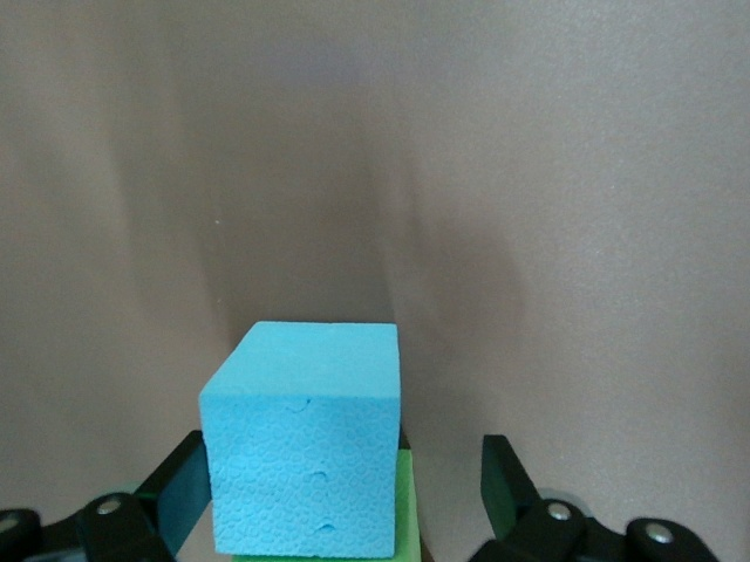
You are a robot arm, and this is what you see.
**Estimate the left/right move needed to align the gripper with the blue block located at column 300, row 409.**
Around 1.2 cm left.

